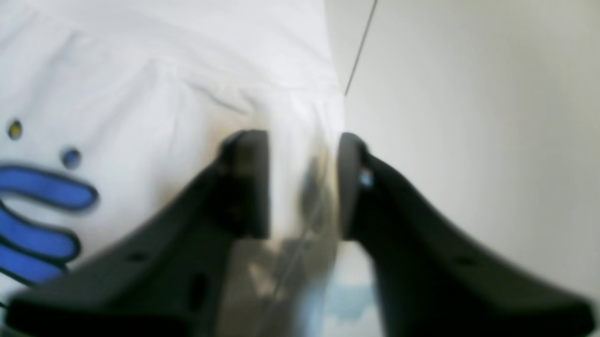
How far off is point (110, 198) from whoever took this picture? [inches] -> 5.3in
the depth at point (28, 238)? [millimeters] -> 133mm
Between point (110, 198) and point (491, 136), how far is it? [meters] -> 0.247m
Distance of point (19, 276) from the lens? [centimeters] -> 13.1cm
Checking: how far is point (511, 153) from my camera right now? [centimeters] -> 18.9cm
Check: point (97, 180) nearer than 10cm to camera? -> no
